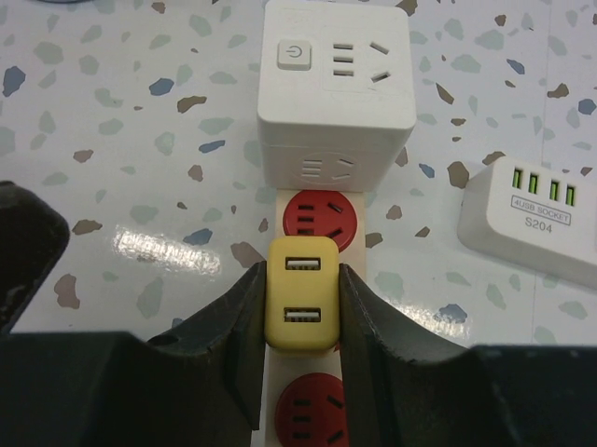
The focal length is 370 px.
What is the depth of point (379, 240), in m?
0.21
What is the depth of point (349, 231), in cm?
18.1
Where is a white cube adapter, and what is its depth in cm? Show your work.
Pixel: (337, 115)
Endpoints: (258, 92), (414, 99)
Size in pixels = √((414 − 258)² + (99 − 92)²) = 156 px
True size ≈ 5.8 cm
Depth = focal length × true size / size in pixels = 370 × 5.8 / 156 = 13.8 cm
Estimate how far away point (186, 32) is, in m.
0.25
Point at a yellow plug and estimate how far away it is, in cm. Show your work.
Pixel: (301, 286)
Endpoints: (302, 236), (302, 353)
Size in pixels = 353 − 236 = 117 px
True size ≈ 4.2 cm
Depth = focal length × true size / size in pixels = 370 × 4.2 / 117 = 13.3 cm
